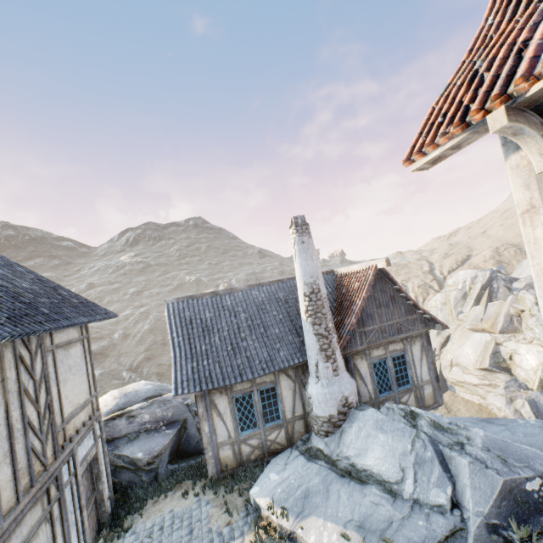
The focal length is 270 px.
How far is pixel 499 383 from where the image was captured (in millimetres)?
25125

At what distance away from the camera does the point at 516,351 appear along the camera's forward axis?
2561 centimetres

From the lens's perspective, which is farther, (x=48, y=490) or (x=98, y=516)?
(x=98, y=516)

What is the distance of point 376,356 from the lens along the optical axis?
33.3 ft

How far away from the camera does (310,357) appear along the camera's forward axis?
30.3 ft

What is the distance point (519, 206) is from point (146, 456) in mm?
11660

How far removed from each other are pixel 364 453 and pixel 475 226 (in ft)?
271

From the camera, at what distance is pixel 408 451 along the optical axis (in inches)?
267

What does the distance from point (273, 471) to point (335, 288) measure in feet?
23.7

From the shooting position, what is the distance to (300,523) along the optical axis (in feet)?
21.0

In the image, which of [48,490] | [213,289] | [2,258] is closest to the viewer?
[48,490]

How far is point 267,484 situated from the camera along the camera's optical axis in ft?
25.6

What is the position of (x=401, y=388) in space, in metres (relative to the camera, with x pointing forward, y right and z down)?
(10.33, 4.95, 4.44)

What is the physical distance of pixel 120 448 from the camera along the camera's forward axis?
30.6 ft

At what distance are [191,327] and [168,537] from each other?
5688mm

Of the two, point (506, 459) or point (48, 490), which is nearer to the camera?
point (48, 490)

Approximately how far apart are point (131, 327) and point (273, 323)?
41063mm

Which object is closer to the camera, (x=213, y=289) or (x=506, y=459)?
(x=506, y=459)

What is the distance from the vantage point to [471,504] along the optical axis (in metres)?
5.57

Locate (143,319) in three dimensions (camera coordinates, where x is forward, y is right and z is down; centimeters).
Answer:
(4669, -2196, 824)

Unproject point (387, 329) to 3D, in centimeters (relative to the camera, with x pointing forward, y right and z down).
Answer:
(1023, 437, 219)

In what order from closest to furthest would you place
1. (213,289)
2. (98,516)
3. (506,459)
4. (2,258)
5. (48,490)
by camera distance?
(48,490) < (506,459) < (98,516) < (2,258) < (213,289)

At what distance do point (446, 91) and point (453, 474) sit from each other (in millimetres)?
7583
